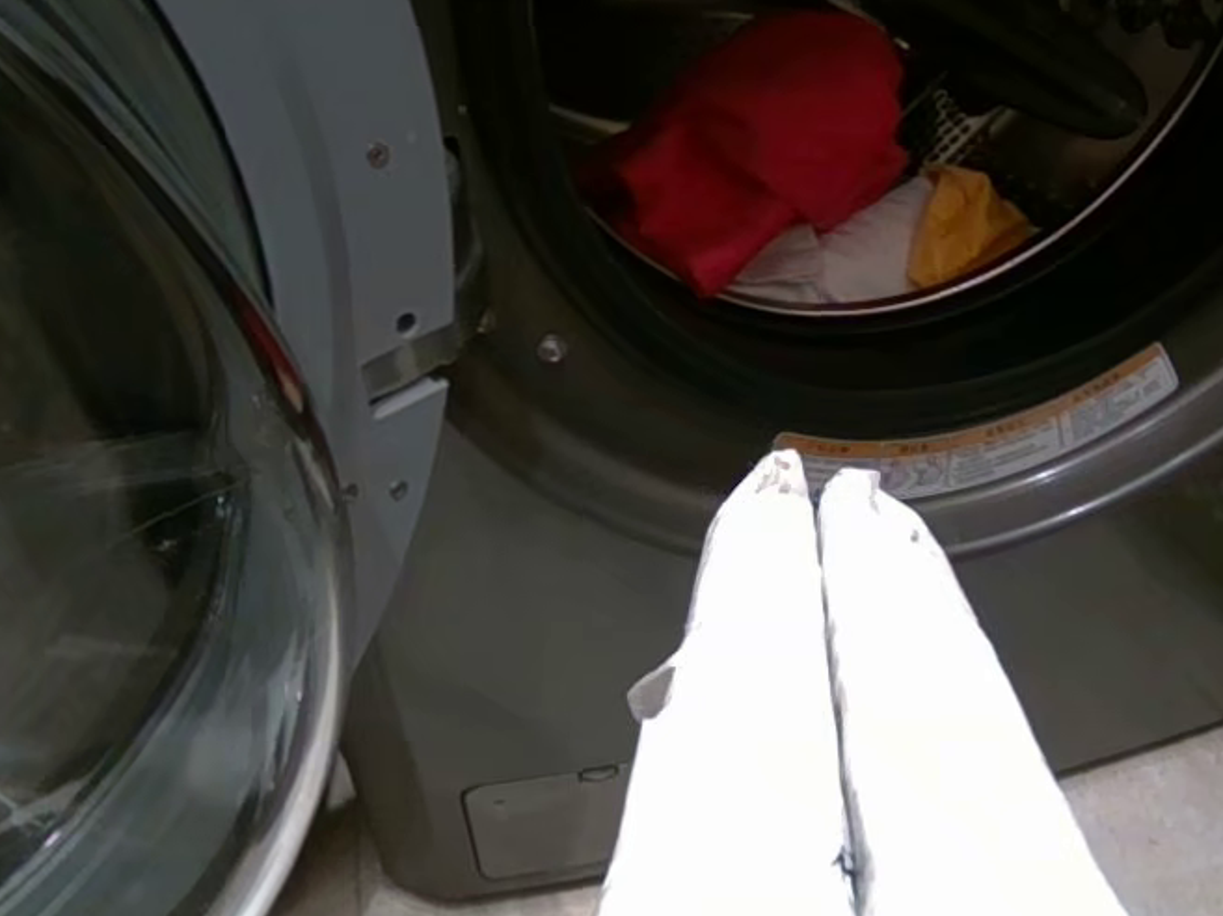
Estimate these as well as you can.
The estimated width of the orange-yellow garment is 2 inches.
